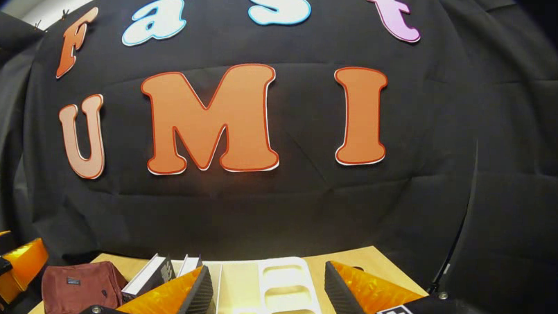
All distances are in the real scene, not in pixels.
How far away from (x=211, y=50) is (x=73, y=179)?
0.679 metres

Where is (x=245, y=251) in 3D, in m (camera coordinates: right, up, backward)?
(-0.106, -0.347, -0.657)

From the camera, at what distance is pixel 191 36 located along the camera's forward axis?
0.485 meters

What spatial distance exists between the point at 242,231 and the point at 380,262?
47.9 cm

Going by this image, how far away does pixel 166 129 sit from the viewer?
0.515m

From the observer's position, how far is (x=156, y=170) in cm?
54.2

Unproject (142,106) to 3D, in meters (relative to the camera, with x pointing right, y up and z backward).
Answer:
(-0.360, 0.161, -0.502)

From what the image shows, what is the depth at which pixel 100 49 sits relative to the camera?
44.9 cm

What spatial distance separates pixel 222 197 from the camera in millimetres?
585

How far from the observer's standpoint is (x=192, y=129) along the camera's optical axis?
20.50 inches

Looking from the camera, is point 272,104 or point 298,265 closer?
point 298,265

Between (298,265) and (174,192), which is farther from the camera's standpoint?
(174,192)

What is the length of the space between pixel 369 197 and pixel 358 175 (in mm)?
100

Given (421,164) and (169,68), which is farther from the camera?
(421,164)

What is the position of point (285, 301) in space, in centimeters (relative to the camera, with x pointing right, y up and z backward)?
(2.0, -29.4, -32.4)

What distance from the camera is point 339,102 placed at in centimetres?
55.1

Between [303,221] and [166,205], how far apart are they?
417 mm

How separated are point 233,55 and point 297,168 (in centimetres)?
37.3

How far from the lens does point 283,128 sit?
0.550 m

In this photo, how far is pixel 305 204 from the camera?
0.619 m

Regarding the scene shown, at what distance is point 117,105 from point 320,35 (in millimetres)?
605
